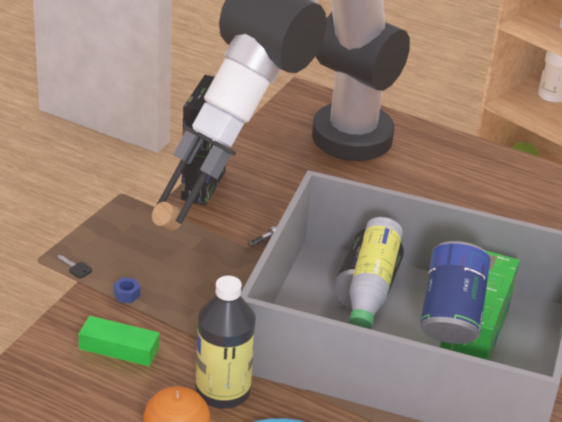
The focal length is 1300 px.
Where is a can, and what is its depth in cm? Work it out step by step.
Location: (455, 292)
Edge pixels: (448, 342), (462, 242)
Apparent span = √((462 − 448)² + (342 − 242)²) = 101 px
Real span ≈ 12.6 cm
Depth = focal length × real span ÷ apparent span = 1300 × 12.6 ÷ 101 = 162.2 cm
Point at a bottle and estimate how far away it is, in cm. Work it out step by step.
Location: (374, 269)
Edge pixels: (355, 267), (391, 276)
Apparent span = √((391 − 355)² + (276 − 267)²) = 37 px
Real span ≈ 4.8 cm
Depth = focal length × real span ÷ apparent span = 1300 × 4.8 ÷ 37 = 168.6 cm
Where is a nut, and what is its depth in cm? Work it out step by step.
Location: (126, 290)
Edge pixels: (113, 290), (140, 290)
Apparent span = 140 − 113 = 27 px
Real span ≈ 3.6 cm
Depth = focal length × real span ÷ apparent span = 1300 × 3.6 ÷ 27 = 173.3 cm
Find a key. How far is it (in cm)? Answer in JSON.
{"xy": [76, 268], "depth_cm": 180.9}
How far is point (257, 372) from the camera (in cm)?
166.4
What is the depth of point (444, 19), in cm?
431.0
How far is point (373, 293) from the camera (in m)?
1.658
